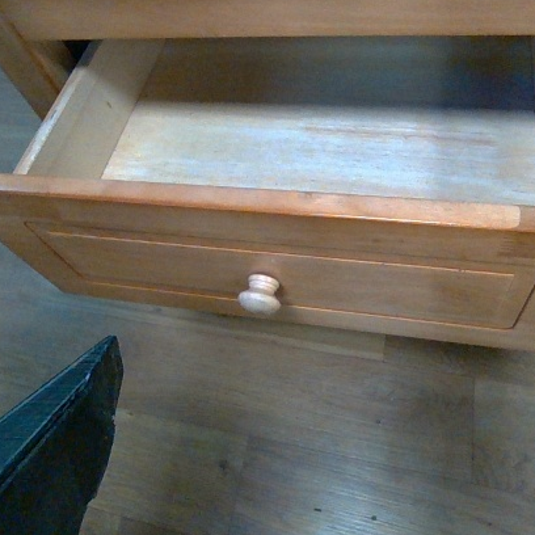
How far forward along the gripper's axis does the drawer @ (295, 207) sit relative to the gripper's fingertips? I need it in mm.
Looks like 142 mm.
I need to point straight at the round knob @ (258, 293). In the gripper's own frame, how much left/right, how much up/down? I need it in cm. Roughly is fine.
Shift 2 cm to the left and 11 cm down.
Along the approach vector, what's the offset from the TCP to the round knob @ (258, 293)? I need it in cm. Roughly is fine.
I'd say 17 cm.
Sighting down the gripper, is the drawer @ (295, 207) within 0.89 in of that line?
No.
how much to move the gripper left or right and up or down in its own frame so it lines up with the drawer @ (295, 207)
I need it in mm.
To center the drawer @ (295, 207) on the tool axis, the gripper moves 2 mm to the left and 43 mm down.
